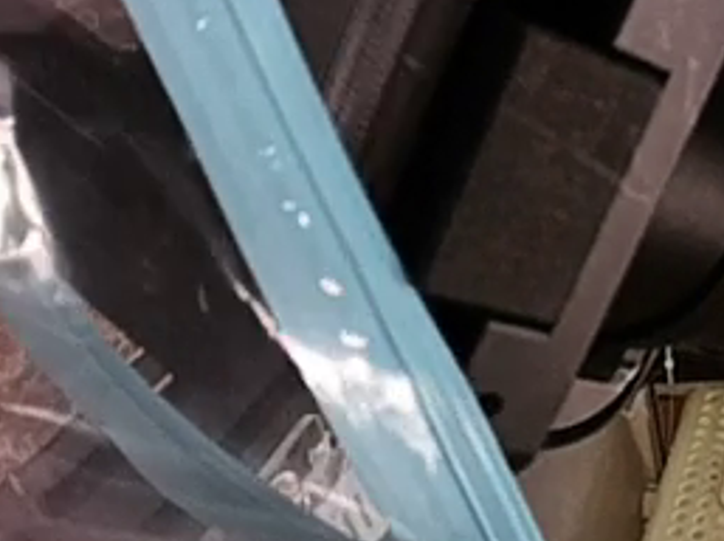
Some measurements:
depth reading for pixel (x=638, y=150): 9.3 centimetres
depth reading for pixel (x=708, y=314): 12.9 centimetres
depth reading for pixel (x=694, y=167): 11.2 centimetres
depth reading for pixel (x=500, y=508): 9.3 centimetres
